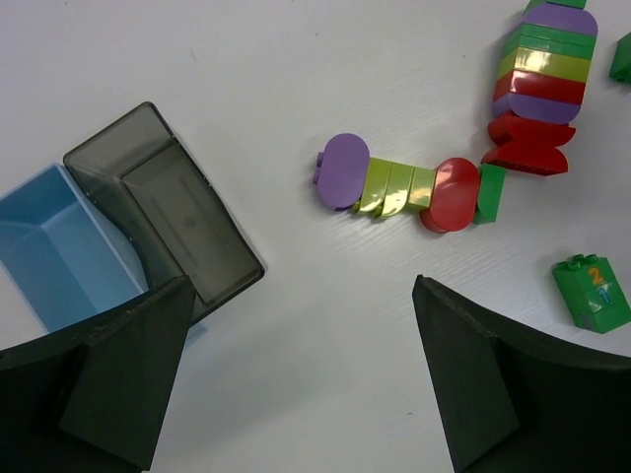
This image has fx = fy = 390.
- if the hand moves 60 centimetres straight ahead, does it still fall short of the green brick at x=548, y=33
(Y/N)
- N
- Sideways, where's the green lego at x=593, y=293 compared to the fingertips in centimeters? Reply in plain English.
- Probably 23.9 centimetres to the right.
- What lateral offset separates the light blue container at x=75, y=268 from the gripper's fingertips in centimeters? Reply in plain English.
- It's 20.9 centimetres to the left.
- sideways move needed to align with the green brick at x=548, y=33 in centimeters? Reply in plain English.
- Something like 20.1 centimetres to the right.
